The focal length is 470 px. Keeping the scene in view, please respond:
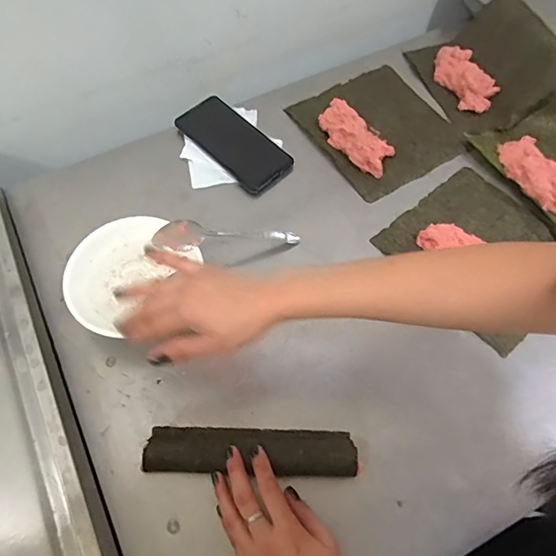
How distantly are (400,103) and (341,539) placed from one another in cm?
55.8

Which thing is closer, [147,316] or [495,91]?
[147,316]

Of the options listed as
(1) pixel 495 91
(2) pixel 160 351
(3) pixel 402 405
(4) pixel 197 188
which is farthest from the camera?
(1) pixel 495 91

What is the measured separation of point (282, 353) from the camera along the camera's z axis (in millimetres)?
502

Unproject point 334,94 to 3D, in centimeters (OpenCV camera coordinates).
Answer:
(7.9, -26.1, 67.5)

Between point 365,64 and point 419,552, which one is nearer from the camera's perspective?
point 419,552

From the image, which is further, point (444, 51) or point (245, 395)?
point (444, 51)

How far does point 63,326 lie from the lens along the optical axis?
0.51 meters

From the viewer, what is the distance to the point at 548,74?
0.65 metres

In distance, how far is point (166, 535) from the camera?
40.9 centimetres

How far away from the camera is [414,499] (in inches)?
17.15

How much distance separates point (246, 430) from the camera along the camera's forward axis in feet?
1.49

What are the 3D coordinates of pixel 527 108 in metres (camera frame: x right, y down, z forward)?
(0.328, -0.223, 0.635)

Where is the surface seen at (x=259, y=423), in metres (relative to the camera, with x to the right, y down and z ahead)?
(-0.020, 0.149, 0.471)

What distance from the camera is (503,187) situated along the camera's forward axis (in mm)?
605

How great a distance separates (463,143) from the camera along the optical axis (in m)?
0.64

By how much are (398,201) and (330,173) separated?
96mm

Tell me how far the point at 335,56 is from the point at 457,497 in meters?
0.64

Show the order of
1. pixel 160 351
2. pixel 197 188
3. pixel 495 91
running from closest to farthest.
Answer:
pixel 160 351
pixel 197 188
pixel 495 91

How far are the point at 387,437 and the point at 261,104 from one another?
472 millimetres

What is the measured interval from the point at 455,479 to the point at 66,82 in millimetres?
657

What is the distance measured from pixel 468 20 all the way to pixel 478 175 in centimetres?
31.3

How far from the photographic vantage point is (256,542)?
38.0 centimetres
